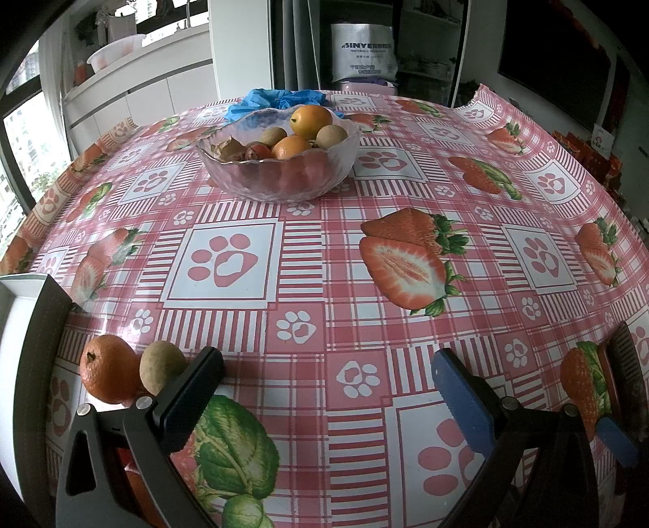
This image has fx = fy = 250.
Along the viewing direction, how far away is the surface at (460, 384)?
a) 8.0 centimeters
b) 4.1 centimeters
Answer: a)
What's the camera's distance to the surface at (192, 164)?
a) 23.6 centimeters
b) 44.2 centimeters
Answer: a)
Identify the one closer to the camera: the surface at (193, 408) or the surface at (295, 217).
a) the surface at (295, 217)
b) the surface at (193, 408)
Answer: b)
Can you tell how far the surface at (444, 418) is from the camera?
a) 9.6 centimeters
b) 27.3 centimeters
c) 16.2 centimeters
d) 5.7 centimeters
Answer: a)
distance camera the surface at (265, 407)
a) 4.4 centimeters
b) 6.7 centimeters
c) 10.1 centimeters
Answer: c)
